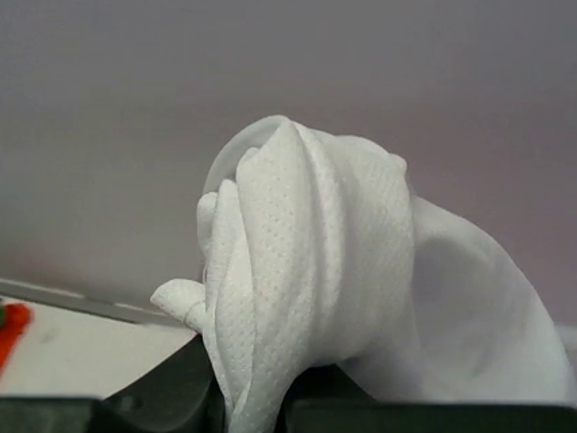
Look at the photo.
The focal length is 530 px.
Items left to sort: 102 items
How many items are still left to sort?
There are 102 items left to sort.
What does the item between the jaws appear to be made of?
It seems to be made of a soft woven or knitted fabric with a pattern of tiny dimples or holes.
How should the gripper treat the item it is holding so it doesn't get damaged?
Keep a firm but gentle grip and move it slowly so it doesn't snag or slip out.
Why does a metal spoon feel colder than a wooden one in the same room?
Metal conducts heat away from your hand faster than wood does, so it feels colder.
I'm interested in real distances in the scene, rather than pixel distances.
The spot at pixel column 149, row 349 from the spot at pixel column 177, row 76, distance?
0.448 m
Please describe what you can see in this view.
A bunched-up piece of white fabric is held up between the dark jaws of a gripper. Behind it is a plain greyish surface, with a pale area at the lower left. A bit of something red-orange with a touch of green shows at the left edge.
So how far away from us is the spot at pixel column 177, row 76 in this picture?
0.474 m
How much further away from here is the spot at pixel column 149, row 349 than the white t-shirt at column 311, row 252?
0.682 m
How far from the white t-shirt at column 311, row 252 is the spot at pixel column 392, row 135?
0.366 m
